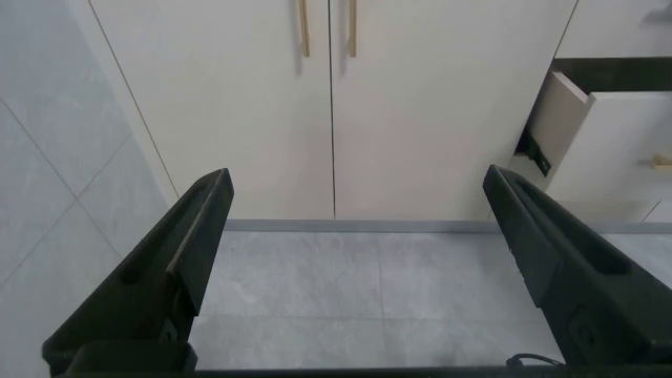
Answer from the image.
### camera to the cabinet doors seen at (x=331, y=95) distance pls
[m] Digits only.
0.644

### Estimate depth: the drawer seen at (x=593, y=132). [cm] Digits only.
68.9

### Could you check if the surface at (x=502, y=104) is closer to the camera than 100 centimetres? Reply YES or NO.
YES

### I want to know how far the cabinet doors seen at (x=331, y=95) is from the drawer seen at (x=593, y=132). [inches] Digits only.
21.7

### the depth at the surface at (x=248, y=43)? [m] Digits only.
0.578

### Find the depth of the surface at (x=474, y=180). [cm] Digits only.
78.9

